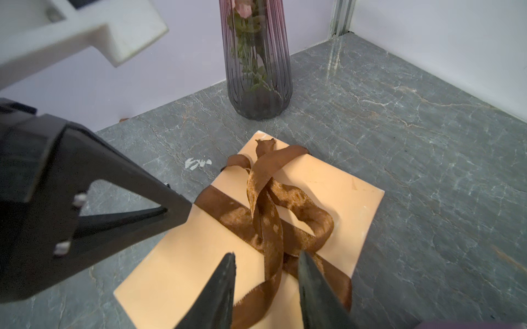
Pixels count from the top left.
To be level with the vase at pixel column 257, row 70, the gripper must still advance 7.6 in.
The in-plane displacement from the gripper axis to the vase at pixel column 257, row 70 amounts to 0.5 in to the left and 3.0 in up.
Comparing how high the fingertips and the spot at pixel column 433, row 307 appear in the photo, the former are higher.
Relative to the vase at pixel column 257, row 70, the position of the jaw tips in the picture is lower.
